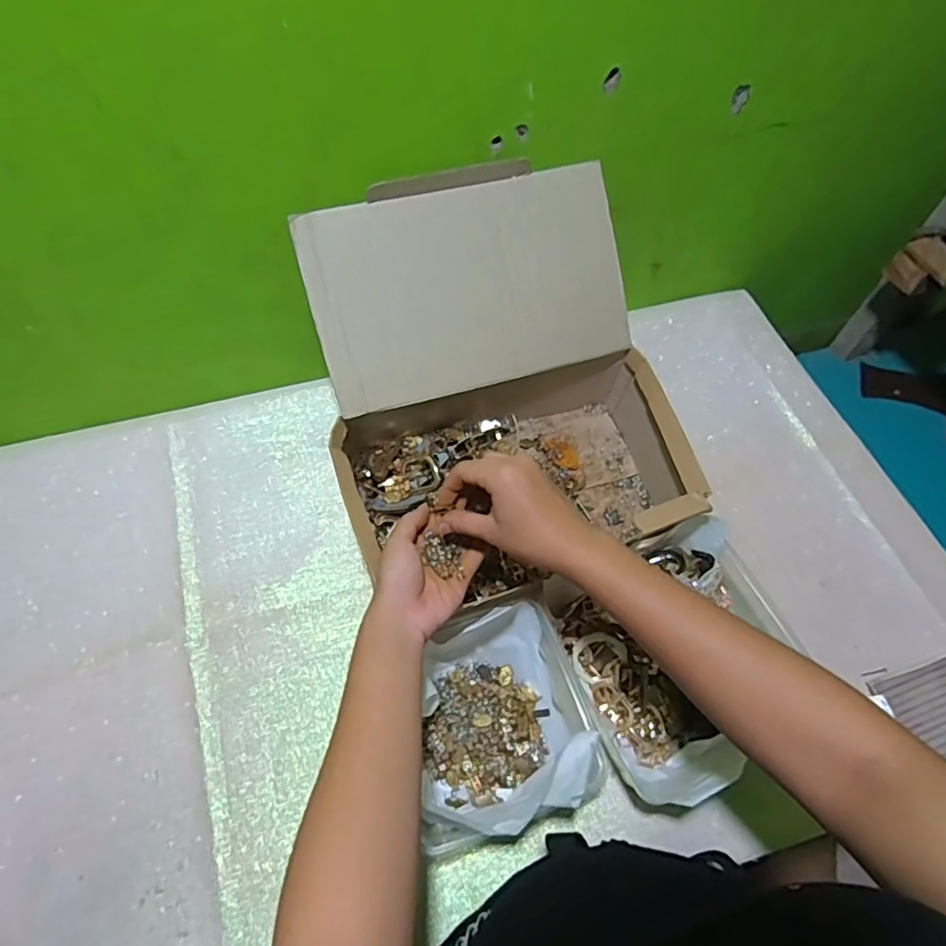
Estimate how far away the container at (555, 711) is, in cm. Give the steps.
Opposite edges: (519, 600), (518, 837)
Physical span ≈ 19.8 cm
Span in the image = √((519 − 518)² + (837 − 600)²) = 237 px
Focal length ≈ 590 px
Depth = focal length × physical span ÷ span in the image = 590 × 19.8 ÷ 237 = 49.3 cm
